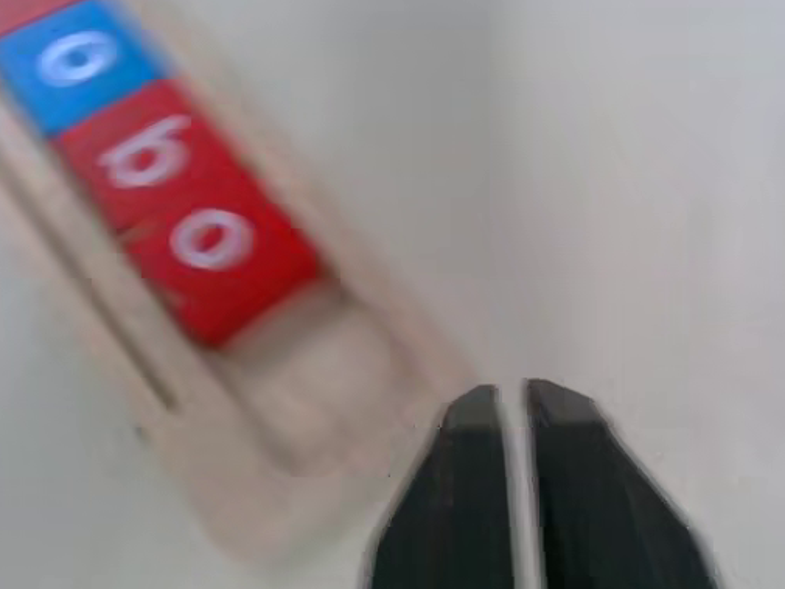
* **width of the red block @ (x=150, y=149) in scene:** 2.8cm
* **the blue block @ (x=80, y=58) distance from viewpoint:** 13.7cm
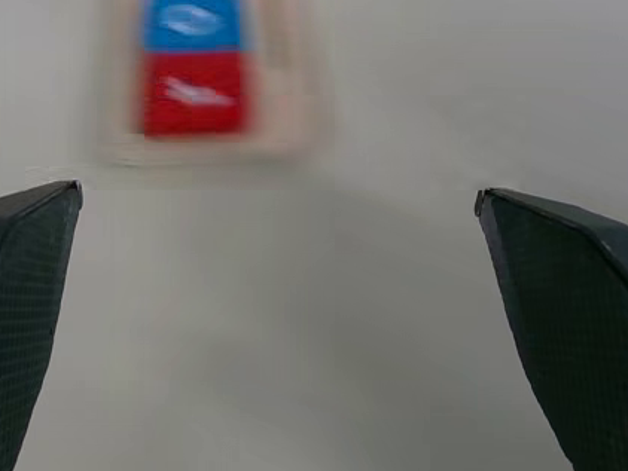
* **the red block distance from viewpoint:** 19.4cm
